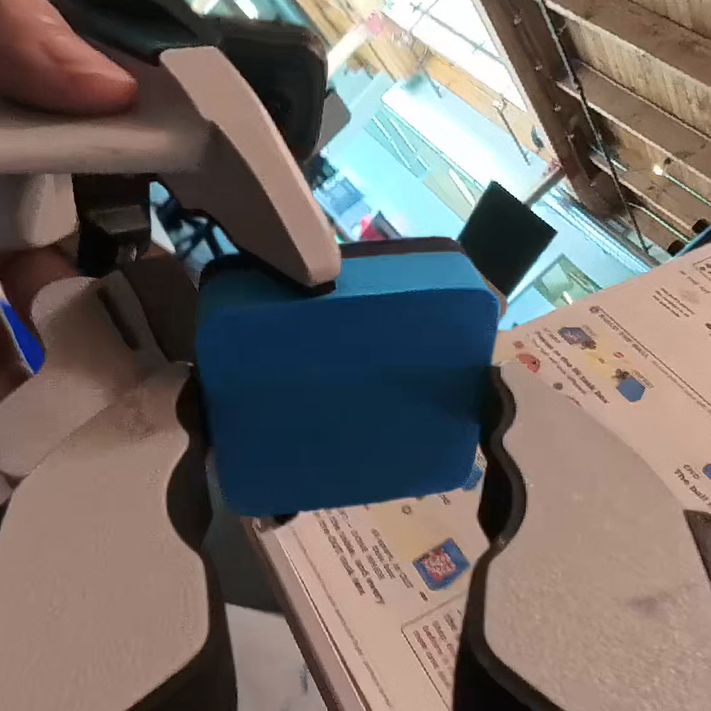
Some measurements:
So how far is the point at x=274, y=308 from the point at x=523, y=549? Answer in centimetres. 5.3 cm
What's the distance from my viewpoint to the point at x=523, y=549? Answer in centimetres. 8.3 cm
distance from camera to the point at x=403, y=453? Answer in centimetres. 13.0 cm
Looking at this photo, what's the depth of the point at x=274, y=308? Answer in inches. 4.4 in
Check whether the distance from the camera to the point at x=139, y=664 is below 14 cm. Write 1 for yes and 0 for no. 1
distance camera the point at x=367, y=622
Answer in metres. 0.359 m
